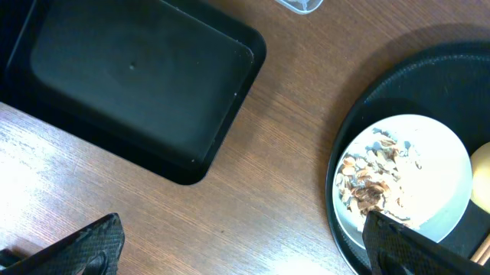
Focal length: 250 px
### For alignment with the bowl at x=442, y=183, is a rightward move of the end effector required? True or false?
true

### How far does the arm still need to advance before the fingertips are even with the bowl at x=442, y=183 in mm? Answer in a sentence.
Moving straight along its axis, the tool tip reaches the level of the bowl at x=442, y=183 after 204 mm.

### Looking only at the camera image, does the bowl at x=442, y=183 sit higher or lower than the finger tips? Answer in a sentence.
In the camera image, the bowl at x=442, y=183 appears higher than the finger tips.

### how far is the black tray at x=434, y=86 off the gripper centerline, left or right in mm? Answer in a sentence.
Compared with the fingertips, the black tray at x=434, y=86 sits off to the side by 250 mm to the right.

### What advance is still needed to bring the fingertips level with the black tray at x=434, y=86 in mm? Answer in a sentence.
Along where the gripper points, the separation between its tips and the black tray at x=434, y=86 is 252 mm.

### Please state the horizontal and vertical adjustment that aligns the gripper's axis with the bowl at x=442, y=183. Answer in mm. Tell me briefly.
You'd move 269 mm to the right and 131 mm down.

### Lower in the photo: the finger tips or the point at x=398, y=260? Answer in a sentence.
The point at x=398, y=260 is lower in the photo.

